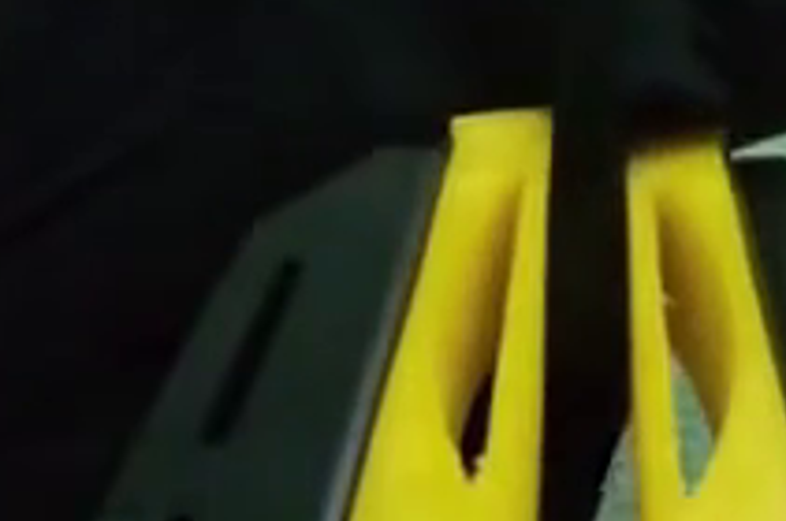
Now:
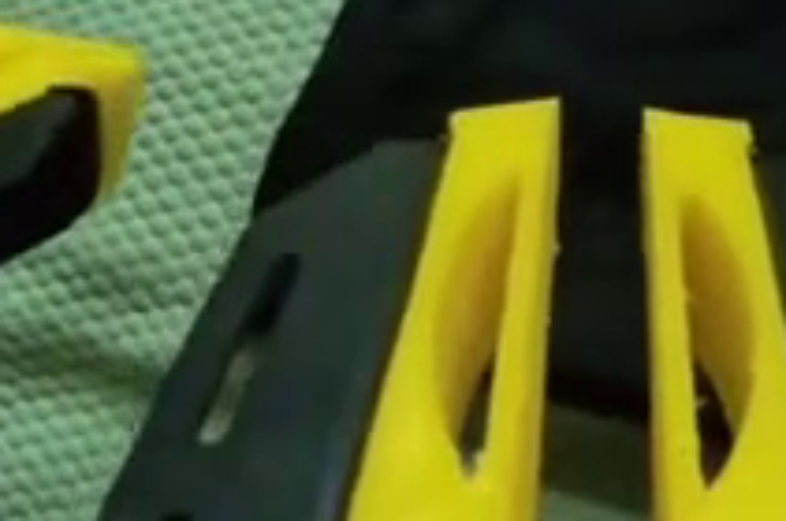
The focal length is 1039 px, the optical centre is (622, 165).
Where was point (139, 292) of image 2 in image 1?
out of view
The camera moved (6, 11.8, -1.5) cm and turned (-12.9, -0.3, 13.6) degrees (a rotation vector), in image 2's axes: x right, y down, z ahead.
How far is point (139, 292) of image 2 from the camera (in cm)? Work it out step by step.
In image 1: out of view, so can't triangulate
Estimated depth: about 27.7 cm
